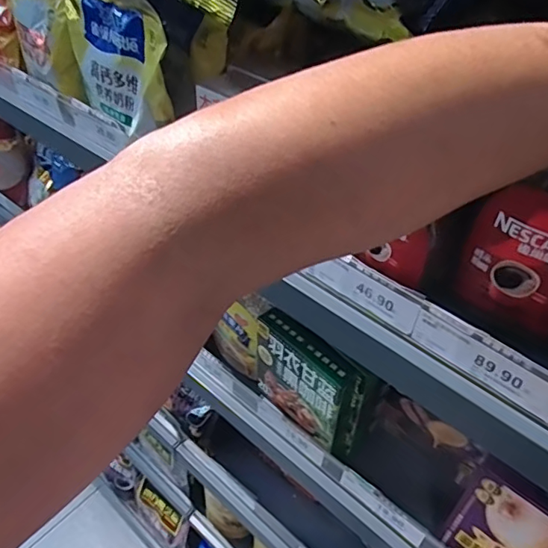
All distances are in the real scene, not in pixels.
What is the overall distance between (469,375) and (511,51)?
0.237 m

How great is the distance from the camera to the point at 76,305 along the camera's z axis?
164 mm

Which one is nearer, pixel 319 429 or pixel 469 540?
pixel 469 540

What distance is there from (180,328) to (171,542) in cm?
125.3

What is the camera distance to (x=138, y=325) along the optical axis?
0.173 metres

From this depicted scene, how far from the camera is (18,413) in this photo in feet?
0.518

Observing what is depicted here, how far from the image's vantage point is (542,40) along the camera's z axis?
0.636ft

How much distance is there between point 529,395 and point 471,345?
0.047 metres

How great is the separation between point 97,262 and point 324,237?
0.083m

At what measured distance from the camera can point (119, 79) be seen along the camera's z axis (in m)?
0.491

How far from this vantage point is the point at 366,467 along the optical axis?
62.2cm

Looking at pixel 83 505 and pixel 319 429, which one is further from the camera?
pixel 83 505

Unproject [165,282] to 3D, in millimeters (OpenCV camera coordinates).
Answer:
(-37, 3, 175)

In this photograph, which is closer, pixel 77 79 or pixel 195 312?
pixel 195 312

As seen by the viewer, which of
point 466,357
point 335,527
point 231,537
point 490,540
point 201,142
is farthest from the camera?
point 231,537

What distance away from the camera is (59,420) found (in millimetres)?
165

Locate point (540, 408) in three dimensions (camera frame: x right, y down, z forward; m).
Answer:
(0.172, 0.086, 0.331)

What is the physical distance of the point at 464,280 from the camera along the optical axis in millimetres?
383

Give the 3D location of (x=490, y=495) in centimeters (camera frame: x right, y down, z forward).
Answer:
(18.2, 18.6, 43.3)

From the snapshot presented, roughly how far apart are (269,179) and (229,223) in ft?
0.068

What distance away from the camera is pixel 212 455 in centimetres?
90.5

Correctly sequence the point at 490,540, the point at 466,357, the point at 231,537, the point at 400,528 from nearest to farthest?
the point at 466,357, the point at 490,540, the point at 400,528, the point at 231,537

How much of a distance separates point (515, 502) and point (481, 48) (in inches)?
14.64
